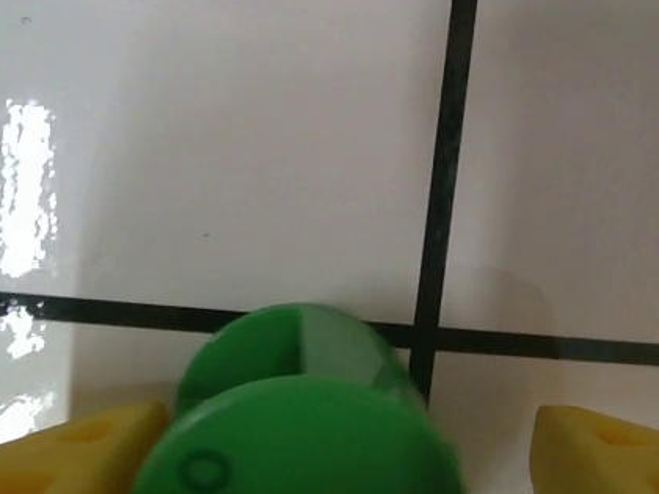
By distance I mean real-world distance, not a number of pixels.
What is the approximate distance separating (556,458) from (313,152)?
55 mm

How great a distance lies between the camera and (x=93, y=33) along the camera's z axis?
3.52 inches

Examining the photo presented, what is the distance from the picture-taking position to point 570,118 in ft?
0.31

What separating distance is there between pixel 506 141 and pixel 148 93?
0.180 feet

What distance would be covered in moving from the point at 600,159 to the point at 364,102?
39 mm

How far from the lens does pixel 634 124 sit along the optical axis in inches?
3.79

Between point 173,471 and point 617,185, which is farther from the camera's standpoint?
point 617,185

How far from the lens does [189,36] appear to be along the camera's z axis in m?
0.09

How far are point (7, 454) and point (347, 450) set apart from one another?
0.04 metres

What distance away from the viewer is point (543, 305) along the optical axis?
0.328 feet

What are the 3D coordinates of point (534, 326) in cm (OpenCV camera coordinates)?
(3.3, 1.3, 10.1)

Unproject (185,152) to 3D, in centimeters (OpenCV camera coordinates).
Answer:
(-2.1, -1.4, 9.3)

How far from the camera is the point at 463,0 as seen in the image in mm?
91

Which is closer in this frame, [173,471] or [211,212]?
[173,471]

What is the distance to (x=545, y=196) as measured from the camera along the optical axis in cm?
9.7

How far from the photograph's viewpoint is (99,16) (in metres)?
0.09

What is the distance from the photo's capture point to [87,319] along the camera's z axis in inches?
3.78

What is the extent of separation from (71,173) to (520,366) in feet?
0.25

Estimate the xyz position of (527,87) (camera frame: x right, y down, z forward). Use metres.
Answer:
(0.031, -0.025, 0.094)

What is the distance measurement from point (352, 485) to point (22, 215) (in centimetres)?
6.2

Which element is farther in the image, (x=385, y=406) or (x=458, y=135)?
(x=458, y=135)
